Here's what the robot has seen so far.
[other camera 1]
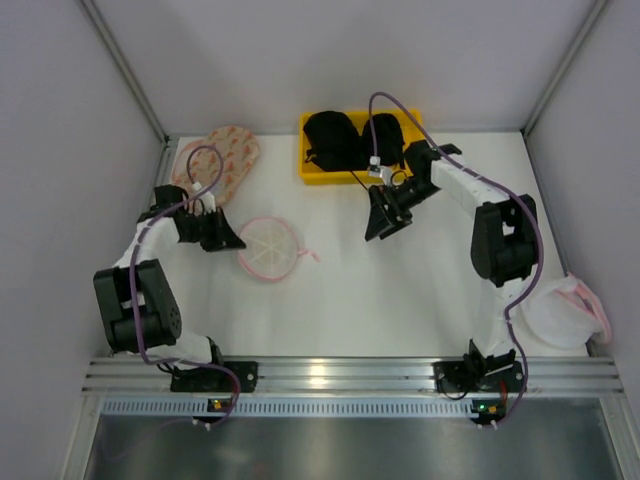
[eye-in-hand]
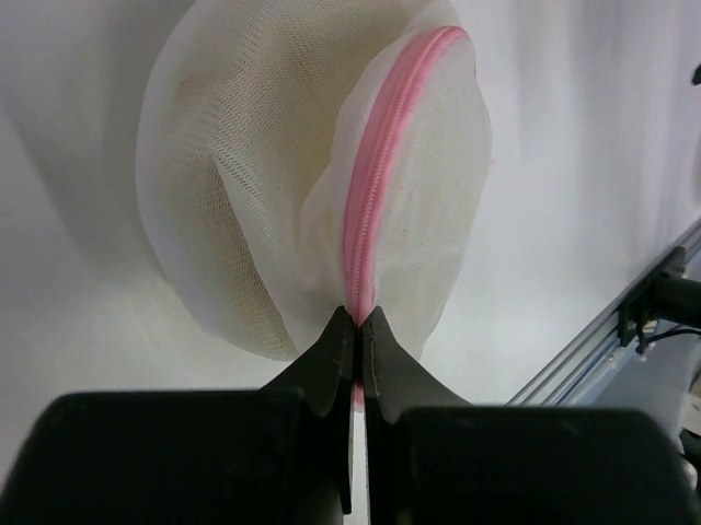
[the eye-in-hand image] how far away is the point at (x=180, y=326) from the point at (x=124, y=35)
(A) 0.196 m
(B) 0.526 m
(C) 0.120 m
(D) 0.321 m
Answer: C
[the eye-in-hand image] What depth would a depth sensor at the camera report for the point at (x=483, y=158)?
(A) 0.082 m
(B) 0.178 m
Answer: B
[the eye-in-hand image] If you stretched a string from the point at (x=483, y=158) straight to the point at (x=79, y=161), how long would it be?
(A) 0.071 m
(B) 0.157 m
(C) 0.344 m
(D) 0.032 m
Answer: B
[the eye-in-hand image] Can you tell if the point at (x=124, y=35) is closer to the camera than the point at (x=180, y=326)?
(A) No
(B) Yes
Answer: B
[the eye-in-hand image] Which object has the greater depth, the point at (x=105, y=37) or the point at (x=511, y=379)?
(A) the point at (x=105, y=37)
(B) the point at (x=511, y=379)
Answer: B
